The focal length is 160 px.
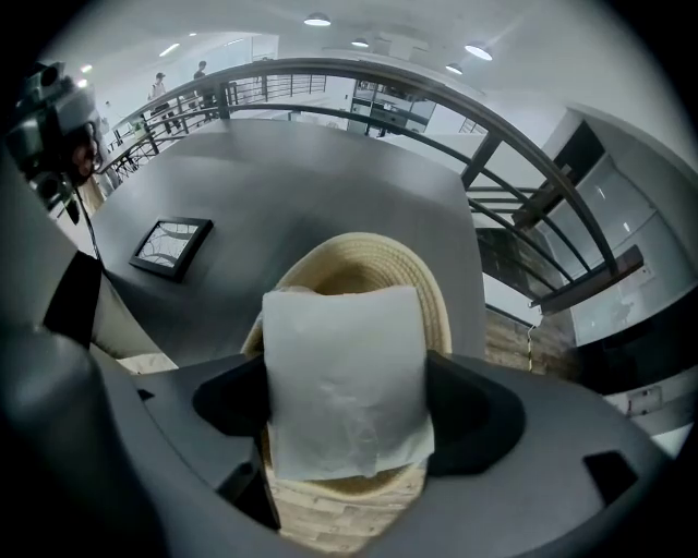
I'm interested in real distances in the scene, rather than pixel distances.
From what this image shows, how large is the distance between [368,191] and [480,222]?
8.488ft

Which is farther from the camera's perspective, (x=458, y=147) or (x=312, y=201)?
(x=458, y=147)

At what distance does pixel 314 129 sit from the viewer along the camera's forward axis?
506 mm

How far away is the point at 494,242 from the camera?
1917 mm

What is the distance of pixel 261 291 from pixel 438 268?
10.96 inches

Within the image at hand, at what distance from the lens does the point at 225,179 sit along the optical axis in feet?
1.005

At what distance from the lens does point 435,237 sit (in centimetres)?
30.1

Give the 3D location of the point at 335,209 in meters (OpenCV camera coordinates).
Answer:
(-0.024, -0.118, 0.294)

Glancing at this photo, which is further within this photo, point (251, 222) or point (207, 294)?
point (251, 222)

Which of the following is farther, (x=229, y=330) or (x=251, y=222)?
(x=251, y=222)

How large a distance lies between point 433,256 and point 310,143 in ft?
1.610

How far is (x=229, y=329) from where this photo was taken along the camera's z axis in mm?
169

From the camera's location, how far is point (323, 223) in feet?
0.894

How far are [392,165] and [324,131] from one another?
0.316m

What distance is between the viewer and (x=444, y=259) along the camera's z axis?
10.81 inches

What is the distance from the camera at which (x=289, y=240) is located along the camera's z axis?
0.809 feet

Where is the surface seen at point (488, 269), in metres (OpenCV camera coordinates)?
(1.617, -0.042, 1.576)
